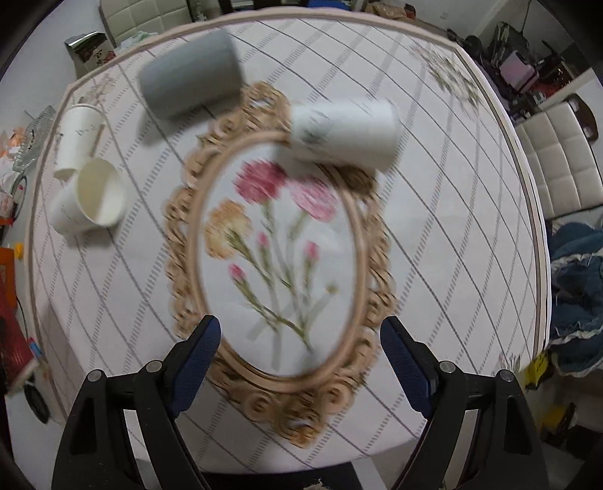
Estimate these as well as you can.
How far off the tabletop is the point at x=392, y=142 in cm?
6.0 centimeters
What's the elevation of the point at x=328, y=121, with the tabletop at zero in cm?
5.6 centimeters
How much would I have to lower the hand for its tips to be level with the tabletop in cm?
6.9 centimeters
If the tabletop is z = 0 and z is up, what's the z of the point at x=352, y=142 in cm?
5.0 centimeters
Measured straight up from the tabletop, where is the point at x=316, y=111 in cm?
5.5 centimeters
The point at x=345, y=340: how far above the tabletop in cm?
0.0 centimeters
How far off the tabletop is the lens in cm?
20.0 centimeters
